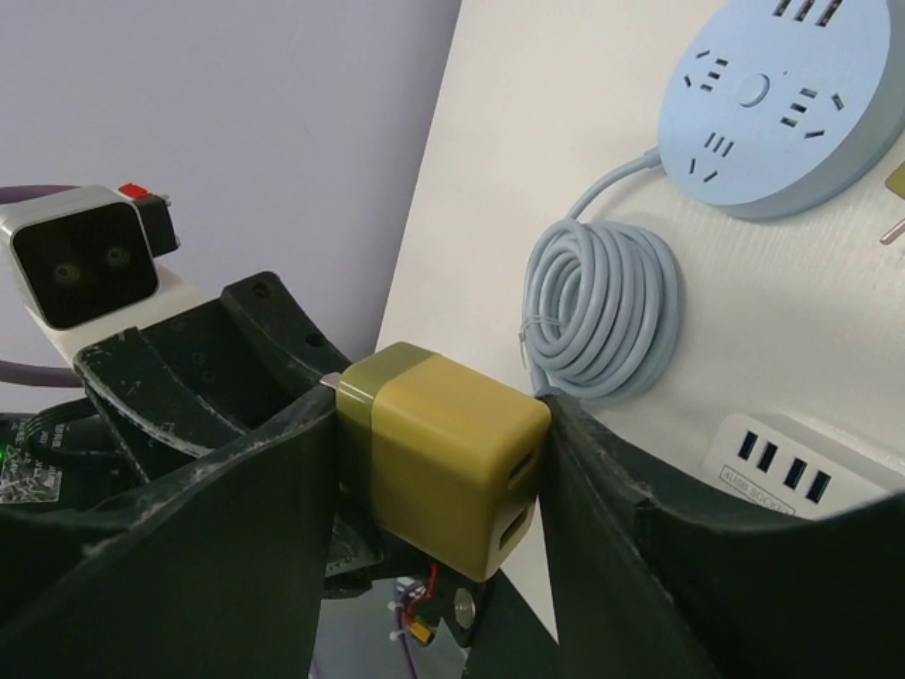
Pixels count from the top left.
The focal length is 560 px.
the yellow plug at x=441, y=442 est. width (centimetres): 5
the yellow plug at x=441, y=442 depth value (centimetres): 11
